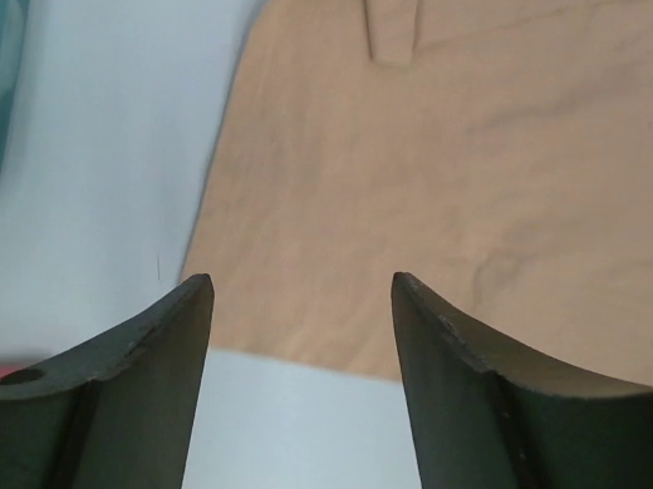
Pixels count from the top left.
Need depth of the point at column 629, row 102 from the camera. Report lengths in cm. 38.1
How far does the camera sit from the point at column 411, row 9 in cm? 36.1
For this image, is the point at column 366, row 326 less than 56 cm away from the camera? Return a boolean. True
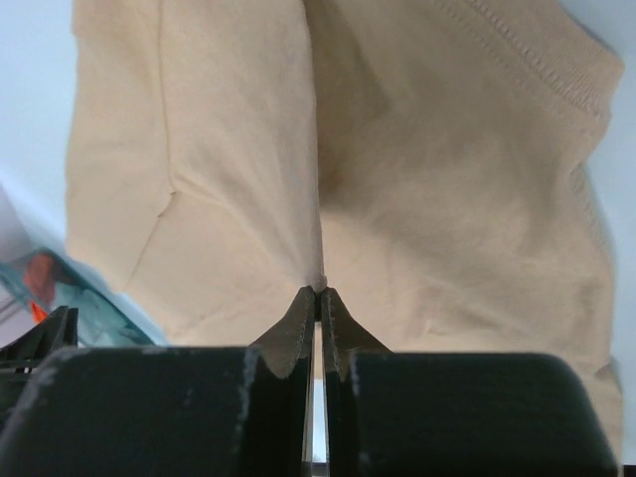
Need depth of the point at column 606, row 255 from the camera. Report lengths in cm. 17.7
How far does the camera sit from the point at column 618, row 275 in cm? 18.0
For this image, is the point at column 244, row 291 less than 19 cm away from the camera? Return a boolean. False
